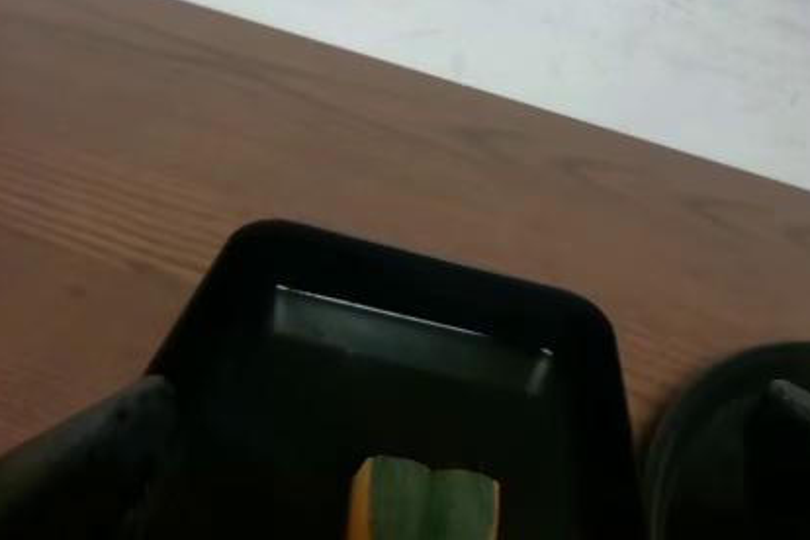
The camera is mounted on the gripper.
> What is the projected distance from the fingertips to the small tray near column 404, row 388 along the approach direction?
0.155 m
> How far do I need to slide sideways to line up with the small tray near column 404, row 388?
left by 0.029 m
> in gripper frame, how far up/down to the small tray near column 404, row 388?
down by 0.143 m
